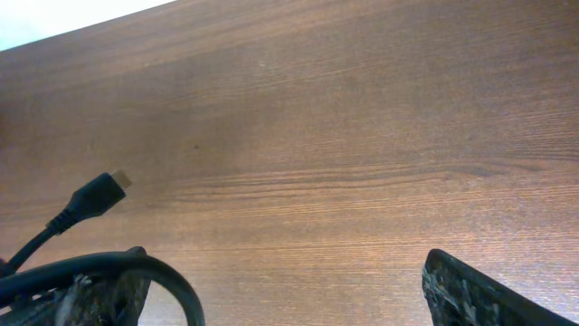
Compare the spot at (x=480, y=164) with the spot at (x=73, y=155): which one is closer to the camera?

spot at (x=480, y=164)

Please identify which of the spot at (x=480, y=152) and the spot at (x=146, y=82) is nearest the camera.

spot at (x=480, y=152)

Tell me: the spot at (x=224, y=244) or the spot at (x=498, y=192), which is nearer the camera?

spot at (x=498, y=192)

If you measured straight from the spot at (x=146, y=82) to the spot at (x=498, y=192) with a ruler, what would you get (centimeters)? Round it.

58

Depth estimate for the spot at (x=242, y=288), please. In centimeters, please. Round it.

38

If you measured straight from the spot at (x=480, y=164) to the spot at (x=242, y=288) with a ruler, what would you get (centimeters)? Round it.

34

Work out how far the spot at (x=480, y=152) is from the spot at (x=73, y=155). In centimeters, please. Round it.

66

